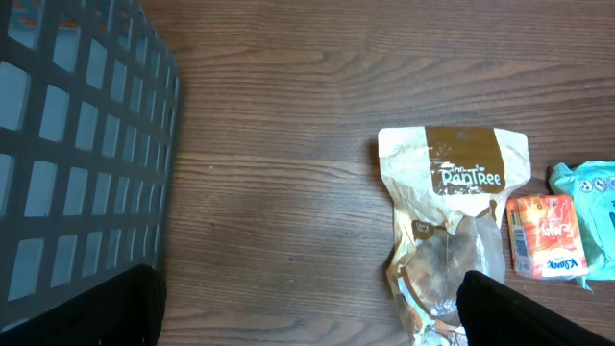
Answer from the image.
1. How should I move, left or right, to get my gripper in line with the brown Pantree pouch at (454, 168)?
Right.
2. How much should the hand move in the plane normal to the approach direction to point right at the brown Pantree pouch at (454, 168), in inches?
Right by 5.0 inches / down by 1.7 inches.
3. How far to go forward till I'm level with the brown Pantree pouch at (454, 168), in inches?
Around 7.0 inches.
